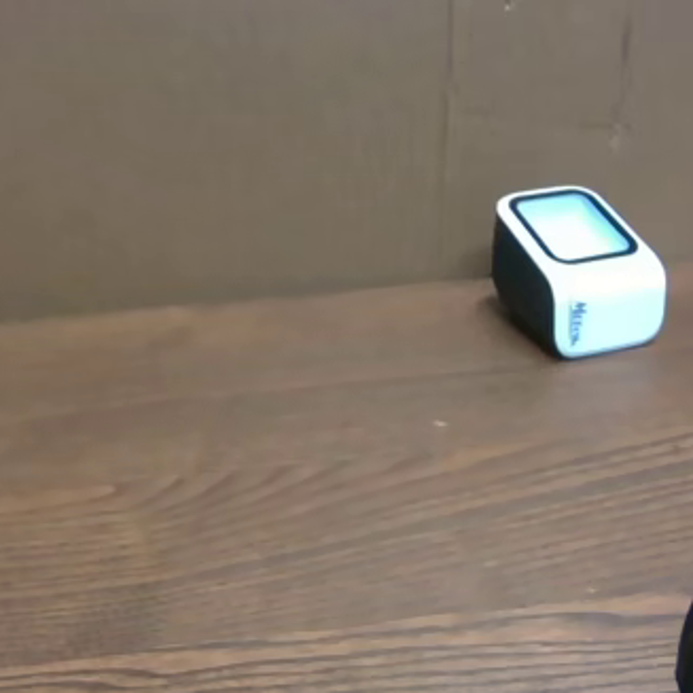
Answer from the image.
Q: lateral offset of the white barcode scanner at pixel x=579, y=274 from the gripper fingers, in cm?
A: Estimate: 18.7 cm right.
Q: Forward distance along the gripper's pointing direction, fingertips to the white barcode scanner at pixel x=579, y=274, in cm?
A: The white barcode scanner at pixel x=579, y=274: 38.3 cm.
